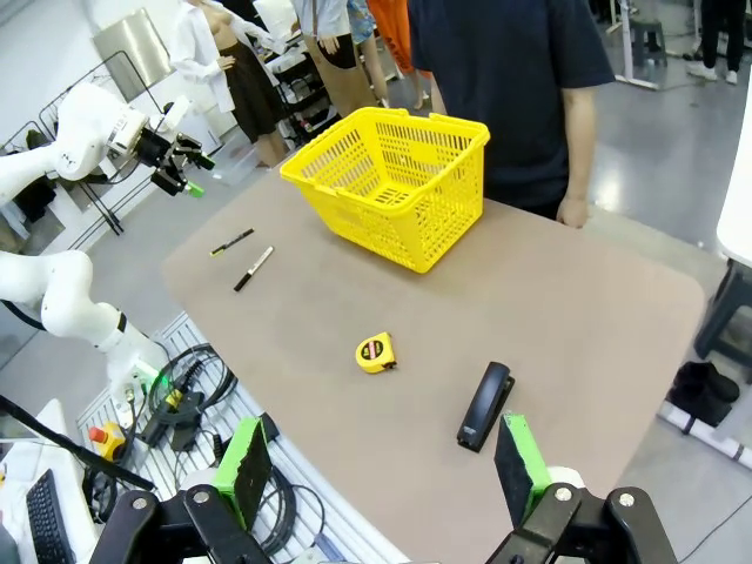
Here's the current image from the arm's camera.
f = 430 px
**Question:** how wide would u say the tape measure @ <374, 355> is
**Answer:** 0.059m

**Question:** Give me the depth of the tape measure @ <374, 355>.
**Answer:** 0.660m

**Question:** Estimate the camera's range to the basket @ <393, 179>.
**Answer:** 0.966m

